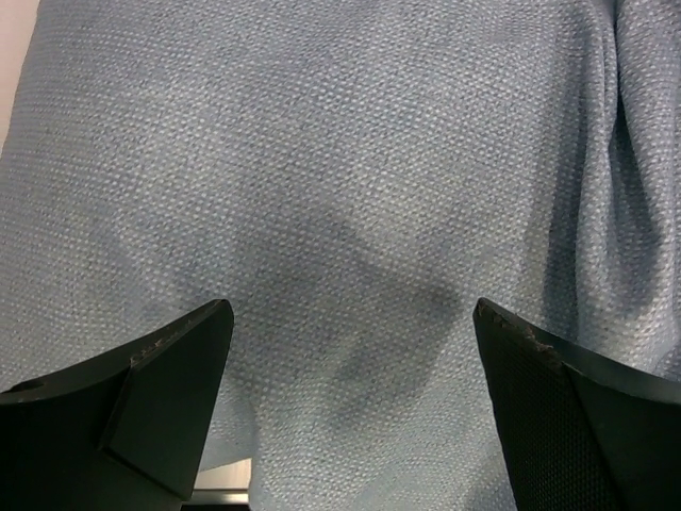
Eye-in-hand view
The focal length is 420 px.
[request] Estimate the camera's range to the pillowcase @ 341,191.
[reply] approximately 151 millimetres
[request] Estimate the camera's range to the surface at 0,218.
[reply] approximately 162 millimetres
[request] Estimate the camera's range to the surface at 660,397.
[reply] approximately 65 millimetres
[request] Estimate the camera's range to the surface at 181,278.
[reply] approximately 150 millimetres
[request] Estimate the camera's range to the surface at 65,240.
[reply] approximately 152 millimetres
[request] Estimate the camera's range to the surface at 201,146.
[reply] approximately 152 millimetres
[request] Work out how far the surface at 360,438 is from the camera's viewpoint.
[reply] approximately 158 millimetres
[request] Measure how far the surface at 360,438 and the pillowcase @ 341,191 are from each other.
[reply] approximately 93 millimetres
